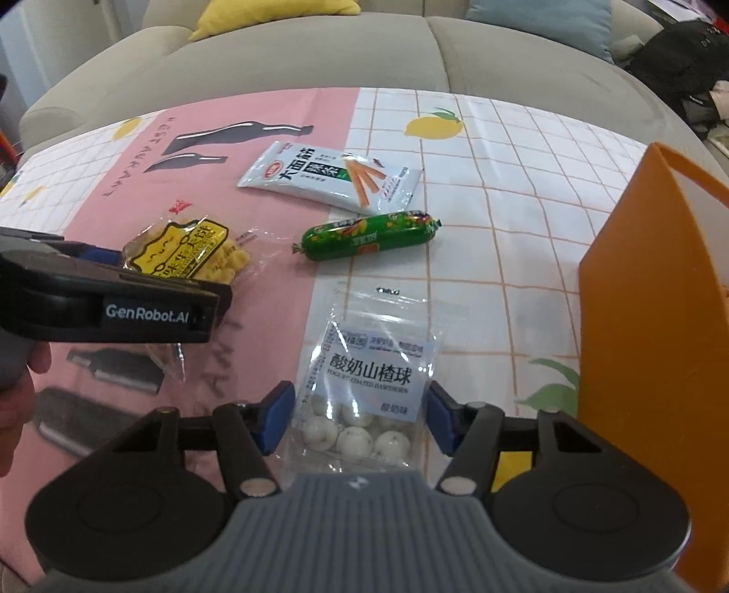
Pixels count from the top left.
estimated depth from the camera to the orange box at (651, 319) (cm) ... 11.0
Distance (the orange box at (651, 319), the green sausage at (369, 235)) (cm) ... 16.5
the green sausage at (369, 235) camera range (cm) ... 20.7
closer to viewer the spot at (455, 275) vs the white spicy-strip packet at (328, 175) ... spot at (455, 275)
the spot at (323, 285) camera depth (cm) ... 20.9
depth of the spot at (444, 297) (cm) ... 20.2
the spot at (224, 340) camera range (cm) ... 19.0
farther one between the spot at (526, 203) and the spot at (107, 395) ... spot at (526, 203)
